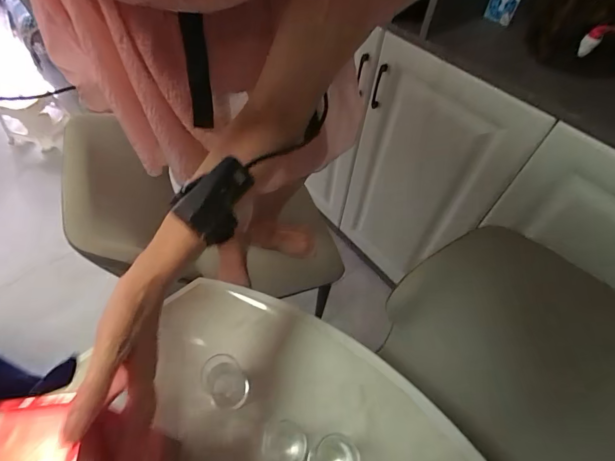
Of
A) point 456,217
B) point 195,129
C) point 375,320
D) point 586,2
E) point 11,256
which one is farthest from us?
point 11,256

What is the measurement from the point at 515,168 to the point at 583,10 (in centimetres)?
28.4

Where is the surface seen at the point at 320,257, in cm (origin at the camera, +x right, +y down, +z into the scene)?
(3.6, 7.6, 101.3)

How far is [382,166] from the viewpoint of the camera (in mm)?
1034

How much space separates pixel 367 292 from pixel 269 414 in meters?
0.872

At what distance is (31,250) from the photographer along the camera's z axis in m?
1.741

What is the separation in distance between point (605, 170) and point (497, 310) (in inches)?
13.42

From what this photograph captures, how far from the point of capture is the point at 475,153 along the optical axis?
789mm

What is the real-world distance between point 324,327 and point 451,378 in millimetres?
462

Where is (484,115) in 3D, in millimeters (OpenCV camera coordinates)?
(375, -246, 756)

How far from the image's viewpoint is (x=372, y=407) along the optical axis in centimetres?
51.2

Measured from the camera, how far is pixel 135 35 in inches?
16.98

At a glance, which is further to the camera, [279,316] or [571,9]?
[571,9]

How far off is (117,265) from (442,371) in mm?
762

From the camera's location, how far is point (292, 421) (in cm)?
48.3

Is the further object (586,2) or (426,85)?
(426,85)

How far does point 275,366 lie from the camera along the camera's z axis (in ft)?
1.736

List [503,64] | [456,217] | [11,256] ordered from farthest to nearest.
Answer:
1. [11,256]
2. [456,217]
3. [503,64]

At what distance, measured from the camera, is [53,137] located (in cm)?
162.7

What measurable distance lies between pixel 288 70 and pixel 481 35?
2.268 feet

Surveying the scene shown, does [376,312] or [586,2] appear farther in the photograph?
[376,312]

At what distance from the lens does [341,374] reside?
53.2 centimetres

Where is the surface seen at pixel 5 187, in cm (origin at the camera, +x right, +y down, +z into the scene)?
(-160.3, -23.0, 177.8)
